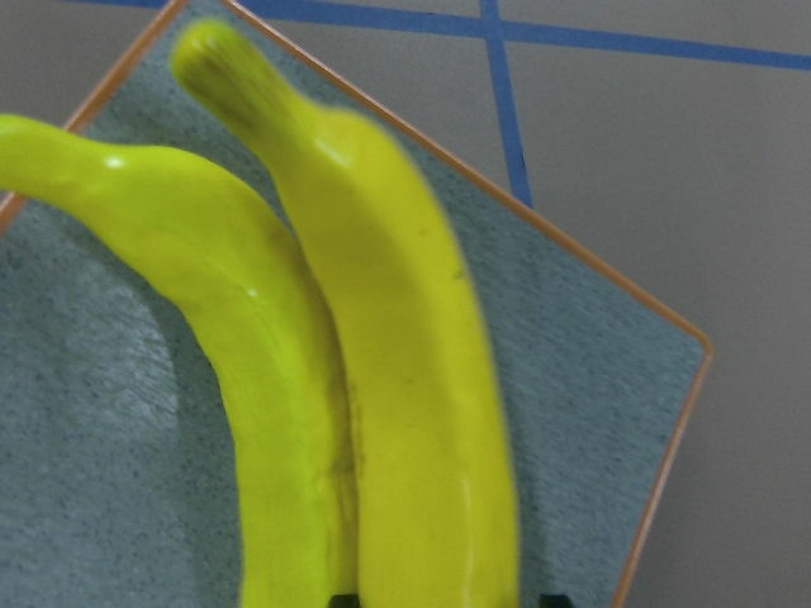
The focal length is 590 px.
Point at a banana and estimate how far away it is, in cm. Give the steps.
Pixel: (175, 215)
Opposite edges: (107, 143), (355, 573)
Apparent size = √((355 − 107)² + (573 − 143)²) = 496 px
Real size ≈ 12.2 cm
Distance from the camera = focal length × real size ÷ apparent size = 590 × 12.2 ÷ 496 = 14.5 cm
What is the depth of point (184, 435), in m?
0.162
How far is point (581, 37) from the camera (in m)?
0.305
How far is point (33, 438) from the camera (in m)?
0.150
